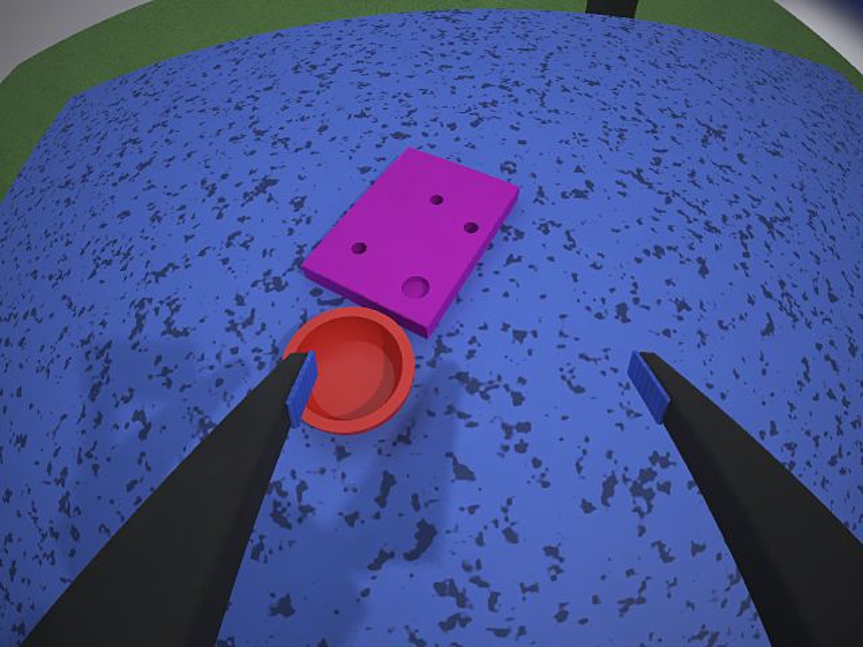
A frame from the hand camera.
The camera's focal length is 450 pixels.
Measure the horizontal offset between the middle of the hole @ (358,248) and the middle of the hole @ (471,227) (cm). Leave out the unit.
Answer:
5.5
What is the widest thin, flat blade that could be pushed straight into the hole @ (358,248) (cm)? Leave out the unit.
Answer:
0.7
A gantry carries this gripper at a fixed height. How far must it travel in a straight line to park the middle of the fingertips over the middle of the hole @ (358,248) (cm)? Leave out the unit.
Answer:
10.0
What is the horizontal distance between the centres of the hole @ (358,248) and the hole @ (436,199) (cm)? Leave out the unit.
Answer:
4.8
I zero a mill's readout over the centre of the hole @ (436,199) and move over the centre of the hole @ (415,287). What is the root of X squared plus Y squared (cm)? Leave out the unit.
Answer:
5.5
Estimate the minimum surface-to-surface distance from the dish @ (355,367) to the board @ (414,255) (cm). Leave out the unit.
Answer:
0.6
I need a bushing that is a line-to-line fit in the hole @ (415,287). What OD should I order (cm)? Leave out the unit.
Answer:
1.2
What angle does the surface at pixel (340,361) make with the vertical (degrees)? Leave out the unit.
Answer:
90
